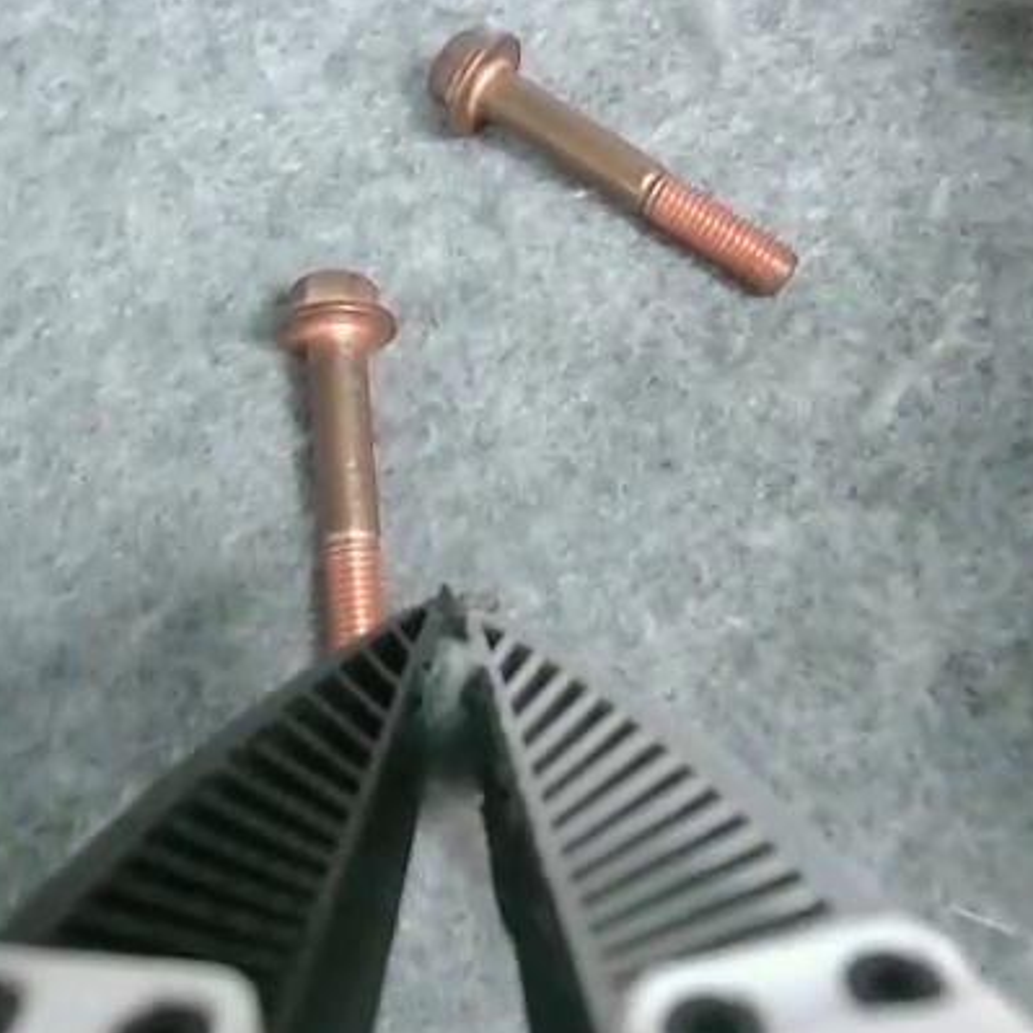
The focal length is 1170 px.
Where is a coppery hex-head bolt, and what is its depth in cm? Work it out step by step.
Location: (477, 81)
Opposite edges: (440, 51), (755, 292)
Size in the image = √((755 - 440)² + (292 - 51)²) = 397 px
Physical size ≈ 7.3 cm
Depth = focal length · physical size / size in the image = 1170 · 7.3 / 397 = 21.5 cm
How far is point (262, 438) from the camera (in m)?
0.204
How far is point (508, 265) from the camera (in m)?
0.214
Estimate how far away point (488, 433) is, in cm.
20.1
